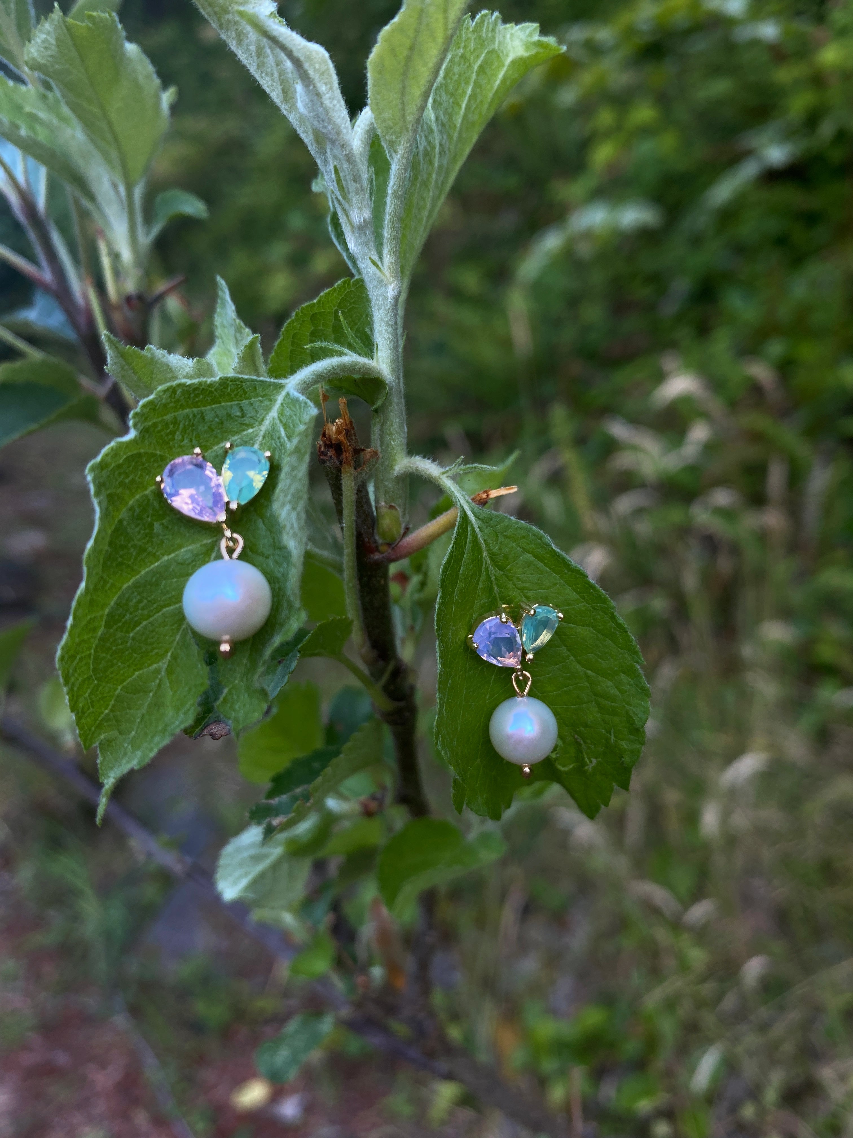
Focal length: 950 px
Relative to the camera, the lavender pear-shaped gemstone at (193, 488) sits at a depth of 12 cm.
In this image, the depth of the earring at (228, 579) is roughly 12 cm.
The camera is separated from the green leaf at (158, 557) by 12 cm.
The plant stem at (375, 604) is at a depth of 15 cm.
